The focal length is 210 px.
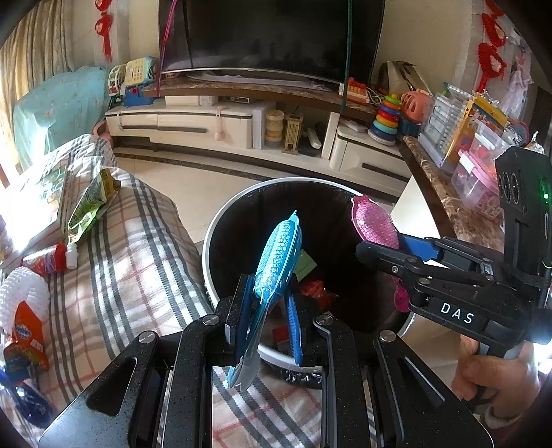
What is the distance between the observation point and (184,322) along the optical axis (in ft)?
0.48

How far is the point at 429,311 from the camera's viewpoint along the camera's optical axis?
0.08 meters

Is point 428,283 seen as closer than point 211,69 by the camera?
Yes

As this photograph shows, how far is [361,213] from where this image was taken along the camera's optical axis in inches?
6.33

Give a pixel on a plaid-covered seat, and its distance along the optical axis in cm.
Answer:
[131,261], 17.7 cm

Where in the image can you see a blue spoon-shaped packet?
(279, 255)

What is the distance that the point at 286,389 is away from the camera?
4.77 inches

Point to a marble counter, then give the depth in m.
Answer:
(445, 203), 0.358 m

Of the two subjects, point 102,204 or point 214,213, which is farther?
point 214,213

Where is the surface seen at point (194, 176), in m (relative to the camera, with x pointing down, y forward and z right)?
(-0.268, 1.077, -0.382)

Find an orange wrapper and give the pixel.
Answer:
(27, 340)

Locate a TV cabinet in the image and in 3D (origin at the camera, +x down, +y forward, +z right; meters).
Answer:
(206, 127), at (-0.520, 1.002, -0.308)

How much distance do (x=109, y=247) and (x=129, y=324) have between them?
3.56 inches

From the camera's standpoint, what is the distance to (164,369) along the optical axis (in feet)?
0.20

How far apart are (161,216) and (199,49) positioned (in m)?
1.21

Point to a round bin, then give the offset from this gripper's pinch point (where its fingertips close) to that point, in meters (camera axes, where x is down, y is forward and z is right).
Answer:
(207, 248), offset (-0.017, 0.036, -0.046)

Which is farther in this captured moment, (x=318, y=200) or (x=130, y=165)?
(x=130, y=165)

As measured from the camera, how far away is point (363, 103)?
0.78 m

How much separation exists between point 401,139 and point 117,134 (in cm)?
177.6

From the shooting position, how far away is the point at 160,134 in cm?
110.0

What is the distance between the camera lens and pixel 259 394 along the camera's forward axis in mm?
116

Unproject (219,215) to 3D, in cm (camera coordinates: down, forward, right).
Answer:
(-1.1, 19.3, -4.3)

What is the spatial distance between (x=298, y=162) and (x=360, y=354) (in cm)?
104.0
